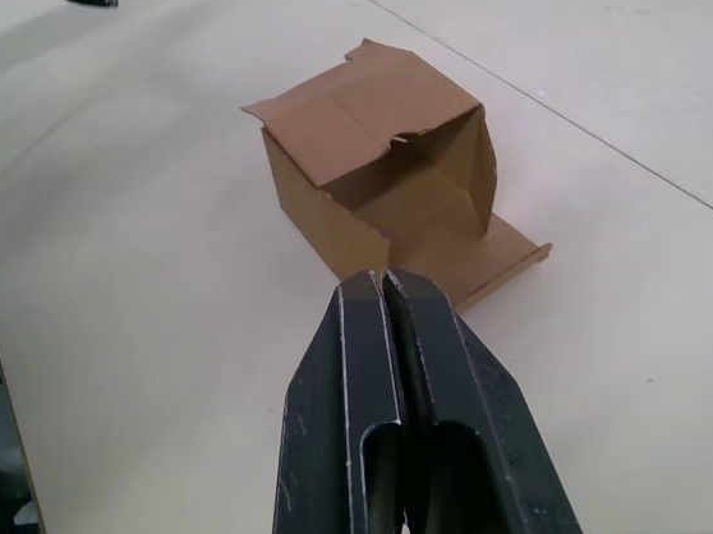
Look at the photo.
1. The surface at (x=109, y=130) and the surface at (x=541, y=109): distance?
32.0 centimeters.
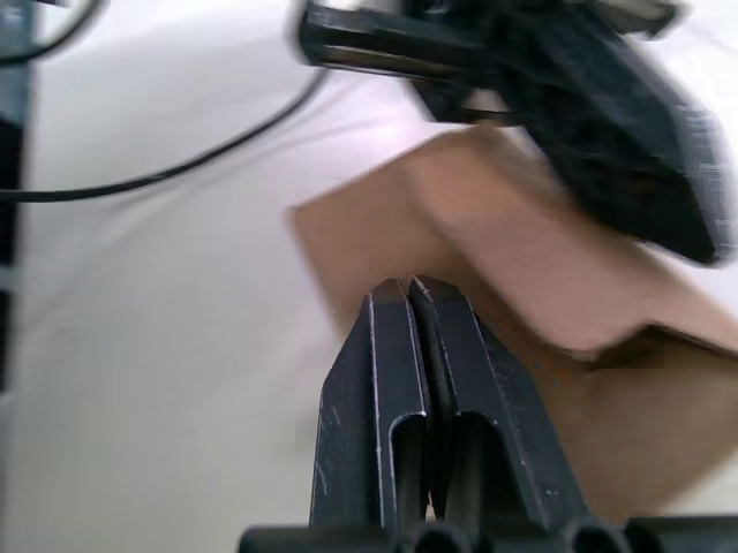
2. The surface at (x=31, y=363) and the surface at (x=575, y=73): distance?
21.6 centimeters.
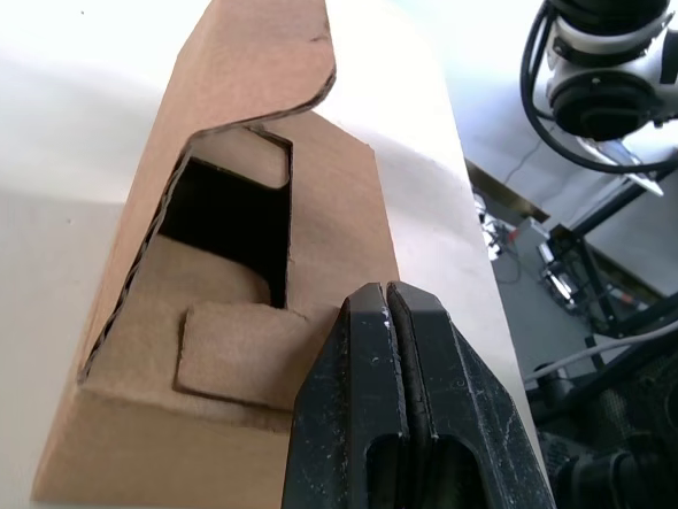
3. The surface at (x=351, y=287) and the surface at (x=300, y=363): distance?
2.9 centimeters.
